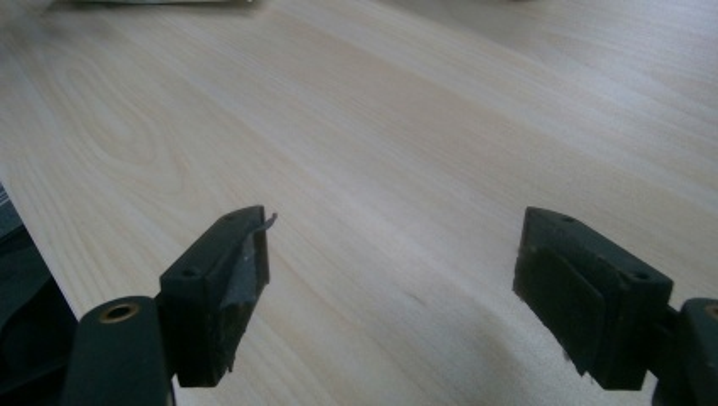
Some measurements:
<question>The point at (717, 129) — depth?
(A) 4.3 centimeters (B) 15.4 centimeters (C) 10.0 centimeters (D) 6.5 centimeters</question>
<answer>B</answer>
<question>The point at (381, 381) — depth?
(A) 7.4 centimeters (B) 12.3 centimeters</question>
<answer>B</answer>
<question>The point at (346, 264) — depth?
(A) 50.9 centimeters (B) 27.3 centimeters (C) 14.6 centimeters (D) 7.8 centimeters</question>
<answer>C</answer>
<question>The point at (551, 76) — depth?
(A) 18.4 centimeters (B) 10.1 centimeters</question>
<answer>A</answer>
